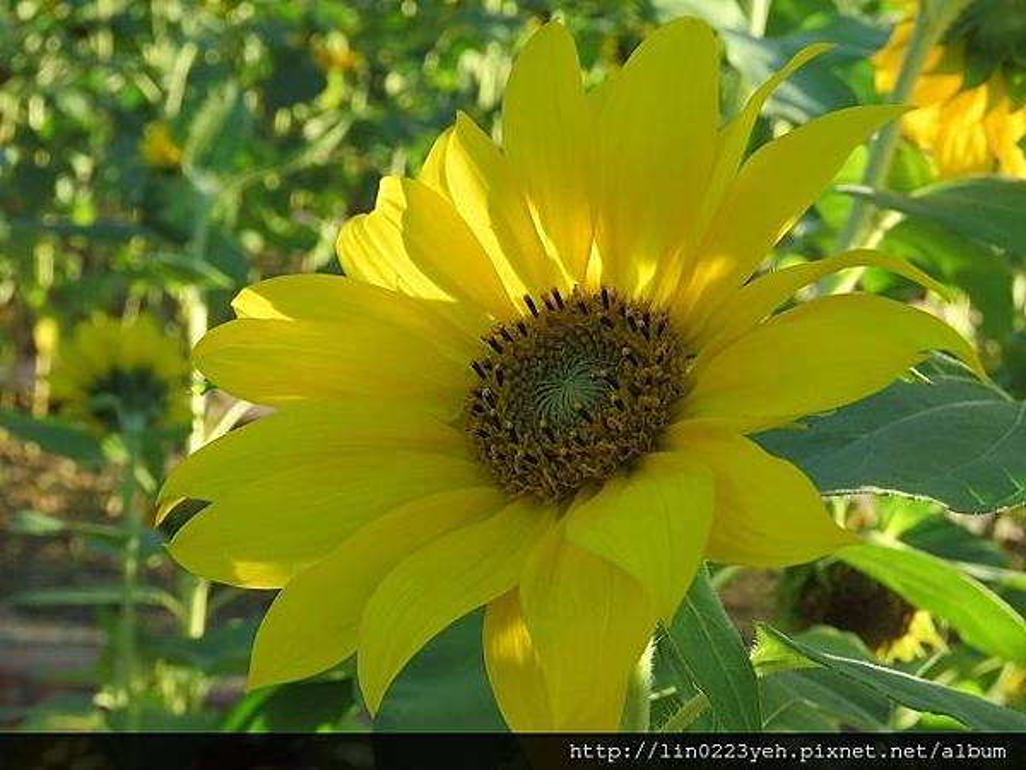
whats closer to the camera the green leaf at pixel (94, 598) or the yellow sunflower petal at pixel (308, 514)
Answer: the yellow sunflower petal
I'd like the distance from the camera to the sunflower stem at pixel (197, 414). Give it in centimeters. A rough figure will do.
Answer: 97 cm
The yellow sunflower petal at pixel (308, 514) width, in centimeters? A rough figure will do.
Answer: 2 cm
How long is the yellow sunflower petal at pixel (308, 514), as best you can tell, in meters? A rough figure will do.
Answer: 0.06 m
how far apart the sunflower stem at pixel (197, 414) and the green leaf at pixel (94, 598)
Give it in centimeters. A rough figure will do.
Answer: 13 cm
